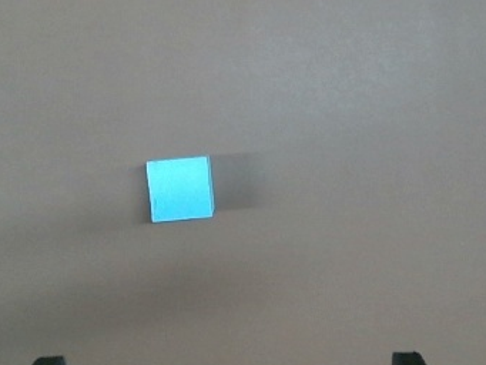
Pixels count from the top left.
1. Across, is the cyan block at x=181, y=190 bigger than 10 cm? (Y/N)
N
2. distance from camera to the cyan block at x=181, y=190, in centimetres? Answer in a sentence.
The camera is 53.1 cm from the cyan block at x=181, y=190.
